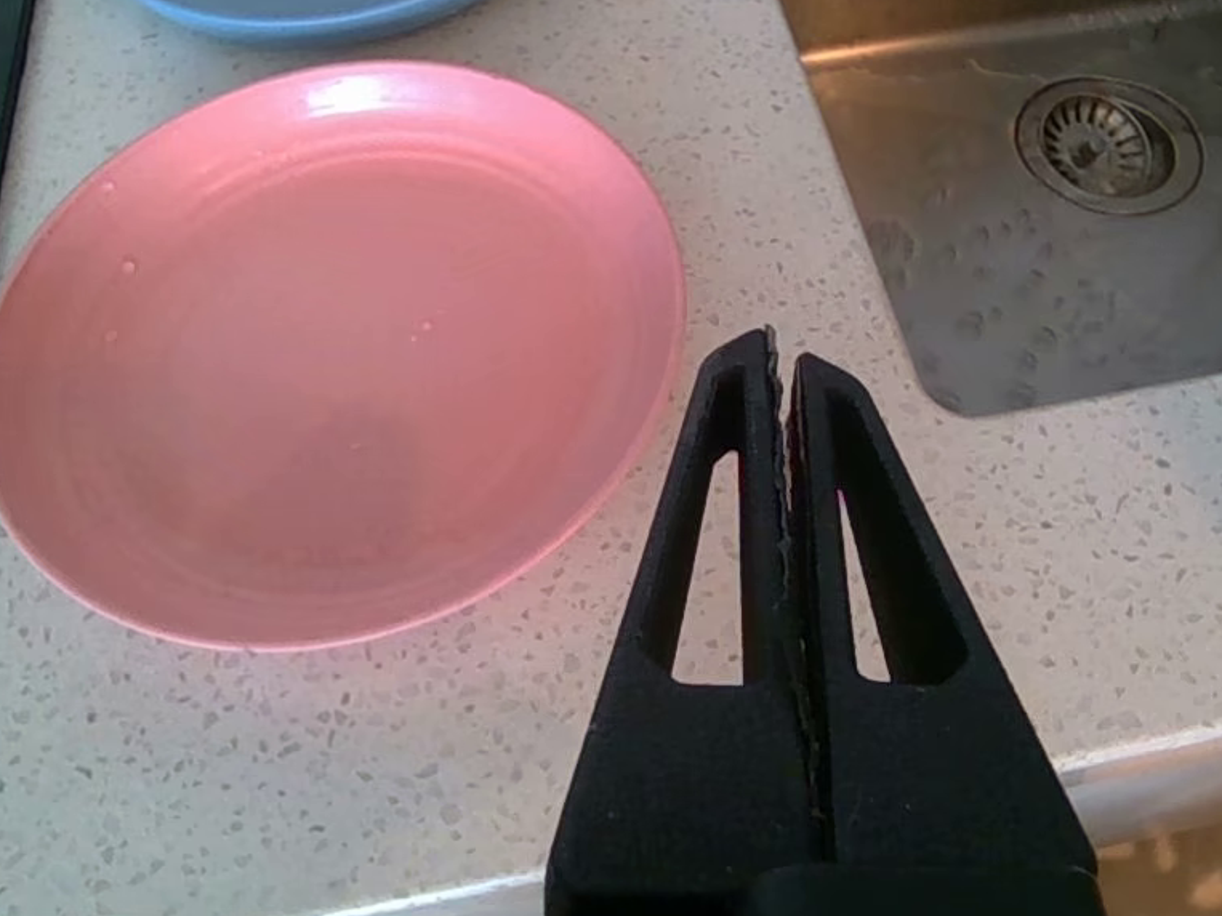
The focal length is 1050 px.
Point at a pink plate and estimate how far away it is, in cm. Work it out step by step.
Location: (329, 351)
Opposite edges: (1, 512), (659, 202)
Apparent size = sqrt((659 - 1)^2 + (512 - 202)^2) = 727 px
Physical size ≈ 19.7 cm
Depth = focal length * physical size / apparent size = 1050 * 19.7 / 727 = 28.5 cm
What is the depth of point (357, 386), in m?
0.310
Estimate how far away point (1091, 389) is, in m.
0.579
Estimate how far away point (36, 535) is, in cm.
26.5
